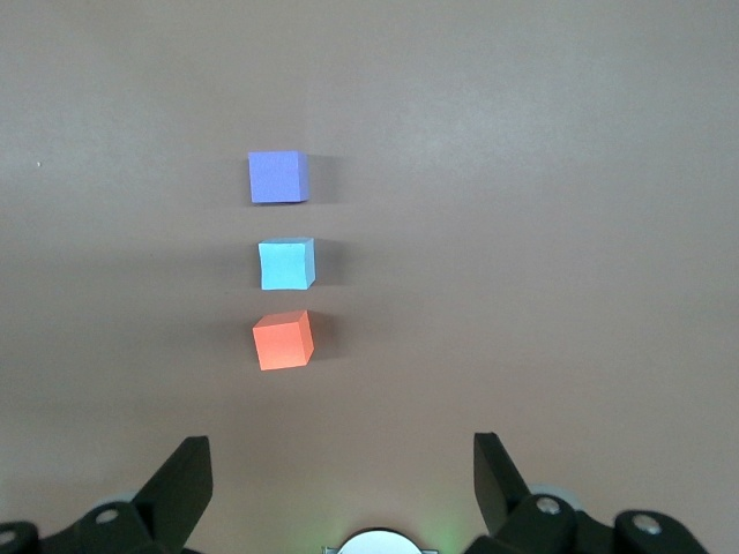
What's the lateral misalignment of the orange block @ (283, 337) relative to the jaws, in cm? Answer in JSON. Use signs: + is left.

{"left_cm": 10}

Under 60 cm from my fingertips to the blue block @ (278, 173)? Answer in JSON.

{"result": true}

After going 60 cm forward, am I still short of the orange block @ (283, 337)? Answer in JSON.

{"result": false}

